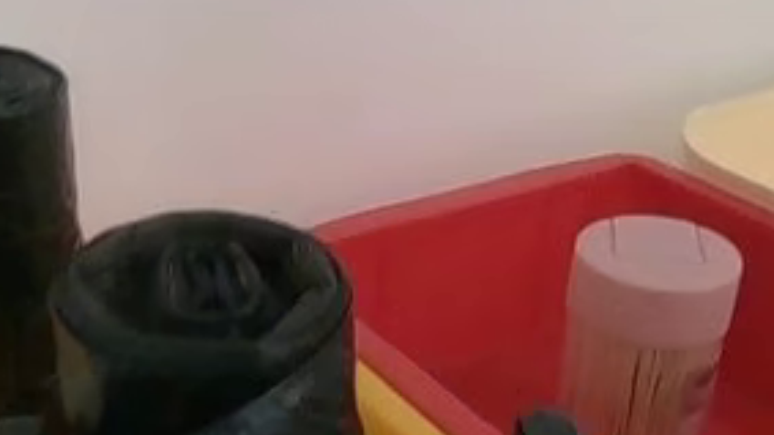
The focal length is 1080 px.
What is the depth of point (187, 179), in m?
0.419
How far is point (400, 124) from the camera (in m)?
0.465
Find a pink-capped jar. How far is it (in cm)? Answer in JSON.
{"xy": [649, 277], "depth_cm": 35.3}
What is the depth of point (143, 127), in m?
0.400
